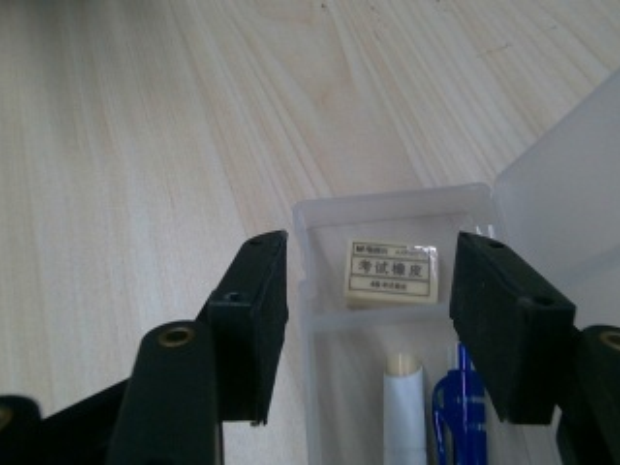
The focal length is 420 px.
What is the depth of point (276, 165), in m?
0.183
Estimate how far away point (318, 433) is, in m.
0.140
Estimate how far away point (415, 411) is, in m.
0.130
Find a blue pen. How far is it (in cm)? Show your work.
Pixel: (458, 411)
Endpoints: (432, 405), (482, 403)
Size in pixels = √((482 − 432)² + (405 − 403)²) = 50 px
Physical size ≈ 1.5 cm
Depth = focal length × physical size ÷ size in pixels = 420 × 1.5 ÷ 50 = 12.6 cm
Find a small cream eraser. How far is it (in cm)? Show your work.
Pixel: (390, 276)
Endpoints: (345, 273), (436, 273)
Size in pixels = 436 − 345 = 91 px
Physical size ≈ 3.2 cm
Depth = focal length × physical size ÷ size in pixels = 420 × 3.2 ÷ 91 = 14.8 cm
